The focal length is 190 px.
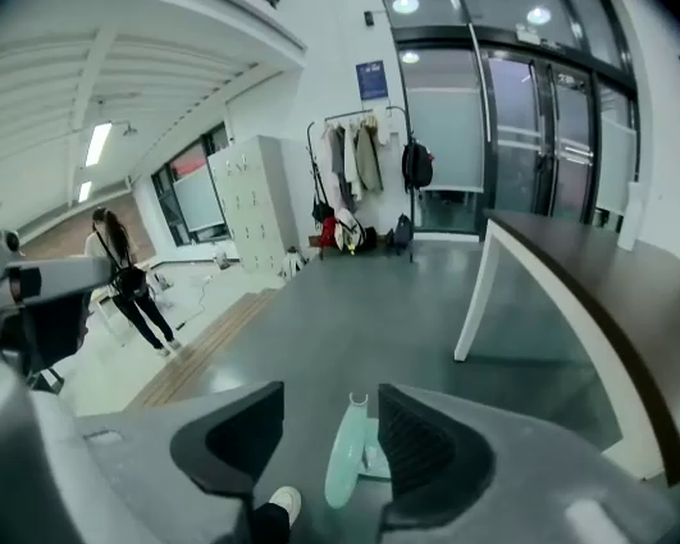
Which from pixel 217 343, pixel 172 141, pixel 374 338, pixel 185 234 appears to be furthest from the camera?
pixel 185 234

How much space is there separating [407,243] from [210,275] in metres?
3.295

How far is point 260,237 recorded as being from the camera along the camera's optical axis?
8.242 feet

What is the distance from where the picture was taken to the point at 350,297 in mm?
1550

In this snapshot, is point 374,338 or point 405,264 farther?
point 405,264

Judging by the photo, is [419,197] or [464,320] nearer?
[464,320]

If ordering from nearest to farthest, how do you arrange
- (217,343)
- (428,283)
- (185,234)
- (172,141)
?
1. (217,343)
2. (428,283)
3. (172,141)
4. (185,234)

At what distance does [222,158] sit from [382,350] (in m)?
2.800

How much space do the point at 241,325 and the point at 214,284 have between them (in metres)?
1.717

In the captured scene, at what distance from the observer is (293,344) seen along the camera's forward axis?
1162mm

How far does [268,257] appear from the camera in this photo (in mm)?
2647

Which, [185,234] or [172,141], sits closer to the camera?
[172,141]

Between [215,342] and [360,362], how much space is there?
1.213m

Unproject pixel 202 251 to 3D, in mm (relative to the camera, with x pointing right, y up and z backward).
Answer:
(-3100, 515, -3808)

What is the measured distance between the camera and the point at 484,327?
107.5cm

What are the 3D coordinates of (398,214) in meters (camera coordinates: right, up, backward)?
(0.709, 0.697, -2.260)

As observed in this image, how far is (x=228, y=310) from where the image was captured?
186.7 cm

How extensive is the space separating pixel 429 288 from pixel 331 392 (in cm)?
113.7

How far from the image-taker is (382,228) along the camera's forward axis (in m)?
2.407

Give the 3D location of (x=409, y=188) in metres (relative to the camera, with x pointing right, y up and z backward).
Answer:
(0.775, 0.936, -2.046)

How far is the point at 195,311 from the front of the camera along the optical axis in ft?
6.909

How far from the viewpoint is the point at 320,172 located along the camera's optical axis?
83.78 inches

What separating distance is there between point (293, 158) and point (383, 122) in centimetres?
122.9
